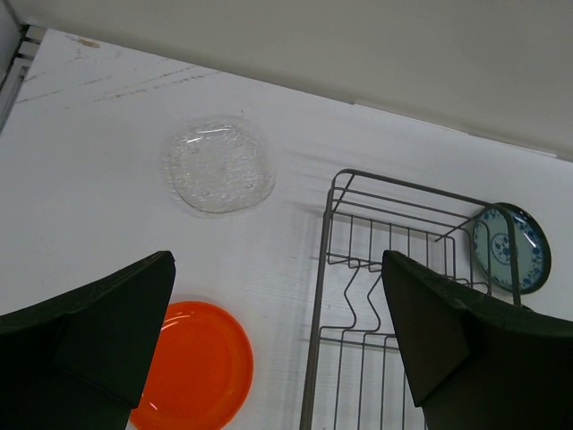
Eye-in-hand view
Robot, how far forward along the tool axis is the orange plate seen at x=200, y=376 from your fingertips, in centimeters? Answer in a sentence. The fingertips would draw level with the orange plate seen at x=200, y=376 after a forward move of 3.3 centimetres.
how far is the orange plate seen at x=200, y=376 off the gripper centerline, left or right, in centimeters? Answer in a sentence. The left-right offset of the orange plate seen at x=200, y=376 with respect to the end effector is 9.8 centimetres to the left.
